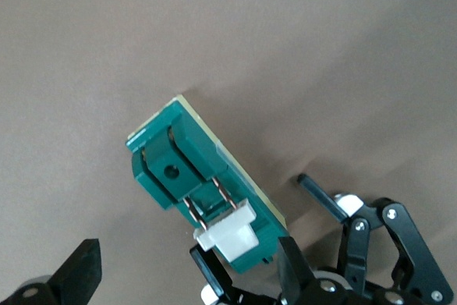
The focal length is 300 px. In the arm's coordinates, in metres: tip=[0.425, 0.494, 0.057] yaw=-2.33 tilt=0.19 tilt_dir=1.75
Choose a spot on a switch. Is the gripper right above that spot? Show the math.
Switch: pixel (192, 171)
Where the gripper would land: (194, 223)
Offset right in the picture ~ 0.000 m
Offset up in the picture ~ 0.036 m
Picture right, in the arm's axes = (cos(yaw), sin(yaw)) = (cos(-2.33), sin(-2.33)) = (-0.688, -0.725)
Picture up, in the arm's axes = (-sin(yaw), cos(yaw)) = (0.725, -0.688)
Move = offset right * picture right + offset up * picture up = 0.000 * (-0.688, -0.725) + 0.036 * (0.725, -0.688) = (0.026, -0.025) m
New position = tip + move = (0.425, 0.494) + (0.026, -0.025) = (0.451, 0.469) m
Distance to move = sqrt(0.026**2 + (-0.025)**2) = 0.036 m
Lined up (within 0.02 m)? 0.036 >= 0.02, so no
